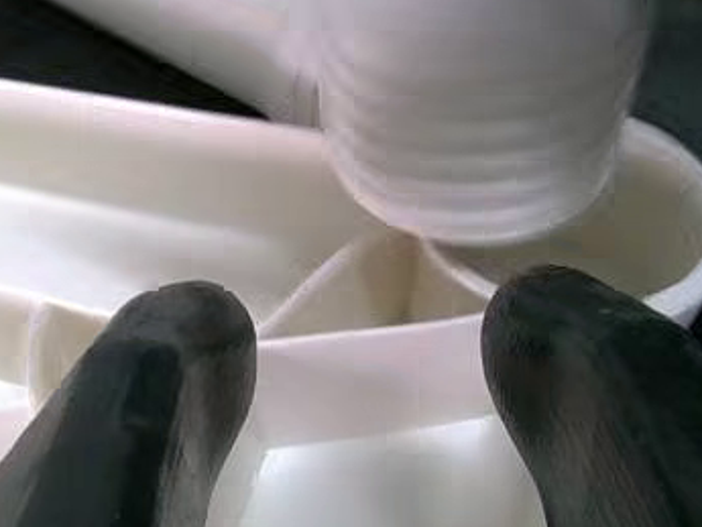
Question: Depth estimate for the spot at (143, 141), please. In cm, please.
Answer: 17.5

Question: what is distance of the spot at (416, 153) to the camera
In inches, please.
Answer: 4.6

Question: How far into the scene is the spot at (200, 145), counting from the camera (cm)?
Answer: 17.0

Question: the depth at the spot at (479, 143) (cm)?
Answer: 11.5

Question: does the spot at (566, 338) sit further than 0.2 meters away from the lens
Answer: no

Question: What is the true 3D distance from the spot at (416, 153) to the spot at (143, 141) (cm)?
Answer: 7.9

